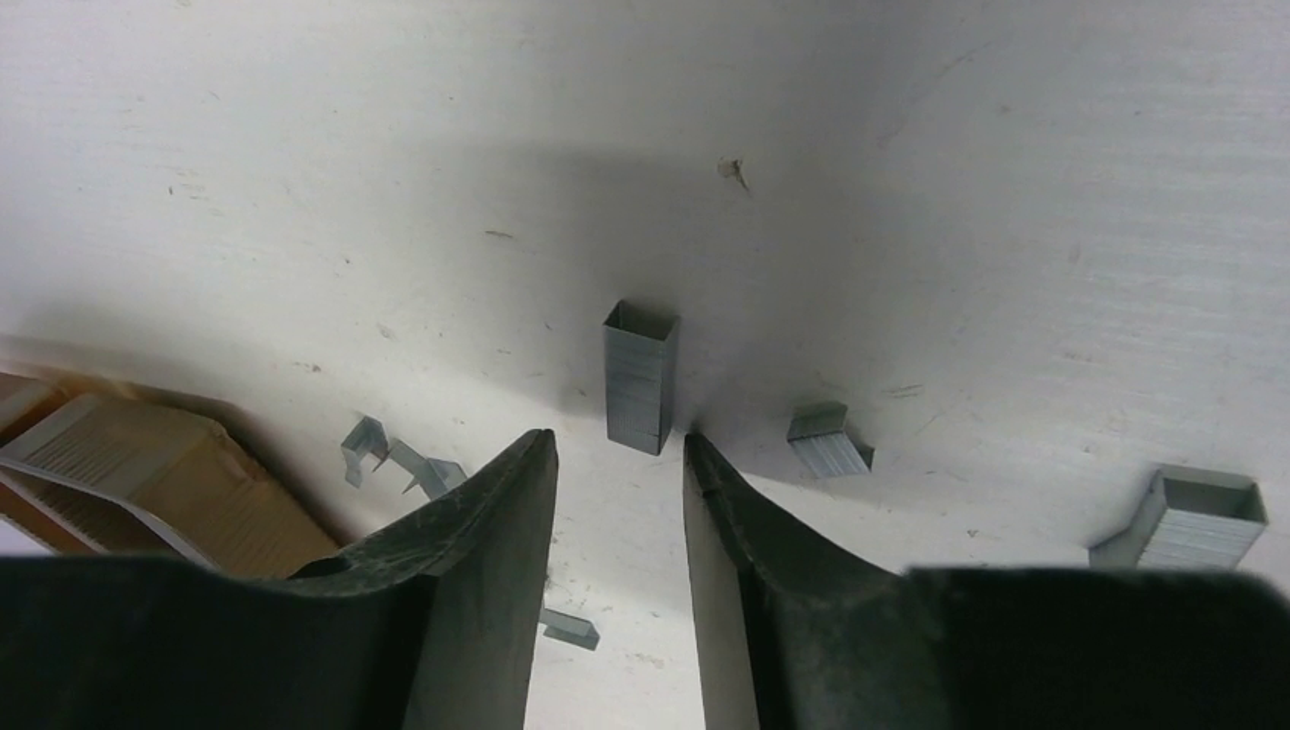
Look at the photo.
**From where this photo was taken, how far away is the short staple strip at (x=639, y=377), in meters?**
roughly 0.131 meters

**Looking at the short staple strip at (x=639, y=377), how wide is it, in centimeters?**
roughly 1.5 centimeters

